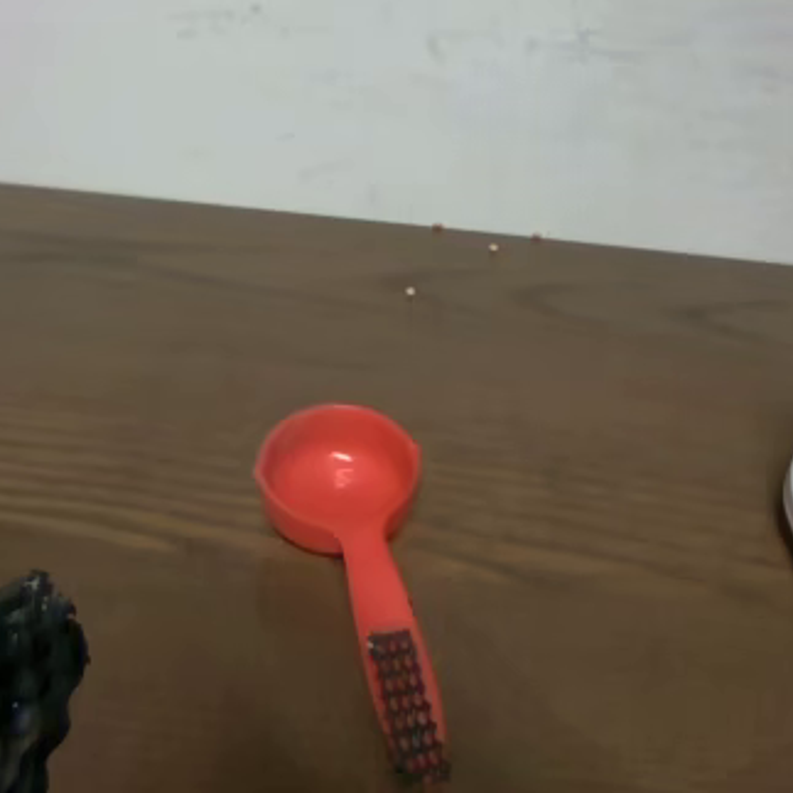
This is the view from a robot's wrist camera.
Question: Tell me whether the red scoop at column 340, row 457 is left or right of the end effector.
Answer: left

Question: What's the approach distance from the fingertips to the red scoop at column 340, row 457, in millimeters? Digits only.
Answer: 220

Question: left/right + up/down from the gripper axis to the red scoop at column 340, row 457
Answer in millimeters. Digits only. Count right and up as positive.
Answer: [-51, -121]

